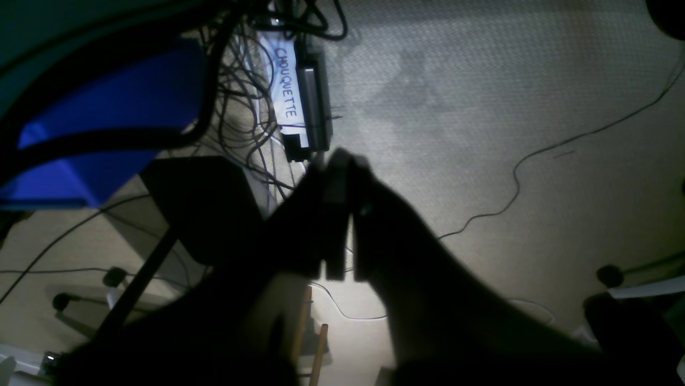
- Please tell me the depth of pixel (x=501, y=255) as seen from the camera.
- 928 mm
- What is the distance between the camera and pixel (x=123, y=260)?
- 1040 mm
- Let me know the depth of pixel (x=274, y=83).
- 578 mm
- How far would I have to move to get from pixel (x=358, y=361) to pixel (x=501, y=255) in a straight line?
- 865 mm
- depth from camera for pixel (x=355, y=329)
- 1232 mm
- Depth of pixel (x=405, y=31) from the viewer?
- 567 mm
